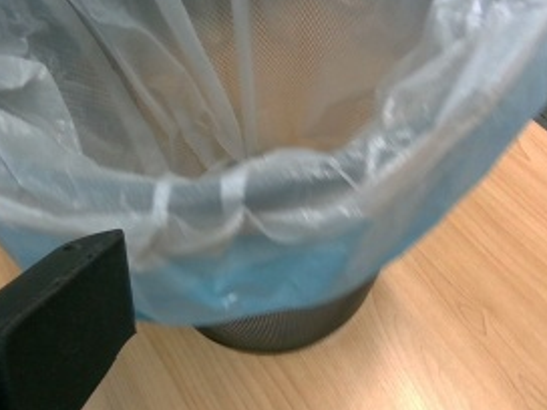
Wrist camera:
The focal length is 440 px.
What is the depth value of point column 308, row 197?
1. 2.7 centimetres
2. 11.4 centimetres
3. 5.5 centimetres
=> 2. 11.4 centimetres
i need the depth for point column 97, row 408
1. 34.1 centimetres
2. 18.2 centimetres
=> 1. 34.1 centimetres
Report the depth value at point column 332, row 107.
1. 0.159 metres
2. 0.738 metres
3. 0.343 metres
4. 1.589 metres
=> 3. 0.343 metres
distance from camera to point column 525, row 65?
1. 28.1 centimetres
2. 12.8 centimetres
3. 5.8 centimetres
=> 2. 12.8 centimetres
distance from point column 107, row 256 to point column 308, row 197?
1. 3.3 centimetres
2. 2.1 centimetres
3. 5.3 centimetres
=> 3. 5.3 centimetres
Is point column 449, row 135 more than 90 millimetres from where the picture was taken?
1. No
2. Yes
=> 2. Yes
